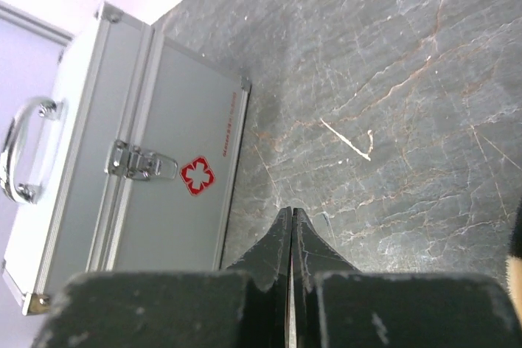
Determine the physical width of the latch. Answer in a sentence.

It's about 0.028 m across.

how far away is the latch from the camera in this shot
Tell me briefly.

Estimated at 0.273 m.

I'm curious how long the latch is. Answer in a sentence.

It's 0.056 m long.

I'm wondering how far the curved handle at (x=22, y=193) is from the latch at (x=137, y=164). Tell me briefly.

About 0.108 m.

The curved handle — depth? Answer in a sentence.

Its depth is about 0.278 m.

